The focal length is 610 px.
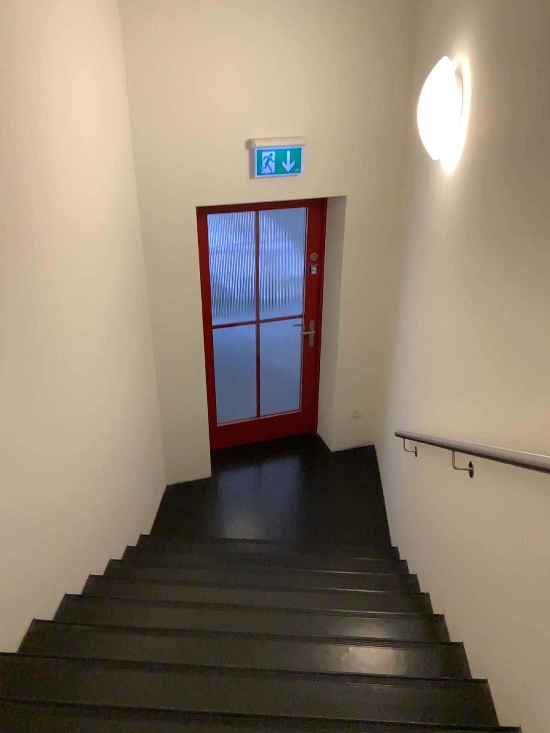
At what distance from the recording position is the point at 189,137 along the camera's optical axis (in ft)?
11.9

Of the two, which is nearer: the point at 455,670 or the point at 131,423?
the point at 455,670

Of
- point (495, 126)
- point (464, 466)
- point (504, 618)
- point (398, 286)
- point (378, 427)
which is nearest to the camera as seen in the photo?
point (504, 618)

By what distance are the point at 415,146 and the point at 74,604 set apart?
300cm

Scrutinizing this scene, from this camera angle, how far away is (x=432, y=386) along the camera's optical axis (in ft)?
9.39

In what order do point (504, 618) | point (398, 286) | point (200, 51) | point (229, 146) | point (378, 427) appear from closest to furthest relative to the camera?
1. point (504, 618)
2. point (200, 51)
3. point (229, 146)
4. point (398, 286)
5. point (378, 427)

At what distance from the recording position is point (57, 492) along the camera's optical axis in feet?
8.29

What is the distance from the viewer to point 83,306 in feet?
9.09

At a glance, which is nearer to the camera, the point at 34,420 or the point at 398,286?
the point at 34,420

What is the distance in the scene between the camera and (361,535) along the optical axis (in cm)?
400

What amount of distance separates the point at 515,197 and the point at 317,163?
2309mm

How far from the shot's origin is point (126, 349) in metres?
3.50

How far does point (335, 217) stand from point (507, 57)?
2480mm

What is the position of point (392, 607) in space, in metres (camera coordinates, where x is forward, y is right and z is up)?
(2.78, 0.54, -1.13)

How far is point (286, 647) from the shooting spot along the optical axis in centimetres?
223

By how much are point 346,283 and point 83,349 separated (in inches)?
90.5

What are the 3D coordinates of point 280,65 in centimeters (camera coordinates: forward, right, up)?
(360, 4, 173)

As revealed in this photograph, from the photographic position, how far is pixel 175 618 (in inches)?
97.0

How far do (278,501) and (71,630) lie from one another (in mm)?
2356

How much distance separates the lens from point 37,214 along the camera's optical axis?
2.26 meters

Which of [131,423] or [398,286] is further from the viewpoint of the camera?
[398,286]

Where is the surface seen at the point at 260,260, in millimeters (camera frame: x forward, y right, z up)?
(4910, -106, 789)

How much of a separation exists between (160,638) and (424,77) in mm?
3072
